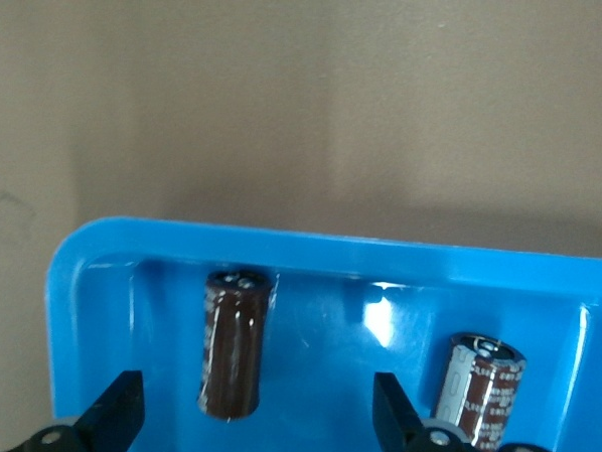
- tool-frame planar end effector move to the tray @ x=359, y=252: 4 cm to the right, 6 cm up.
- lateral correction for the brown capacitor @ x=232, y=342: 1 cm to the left.
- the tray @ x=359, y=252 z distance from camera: 15 cm.
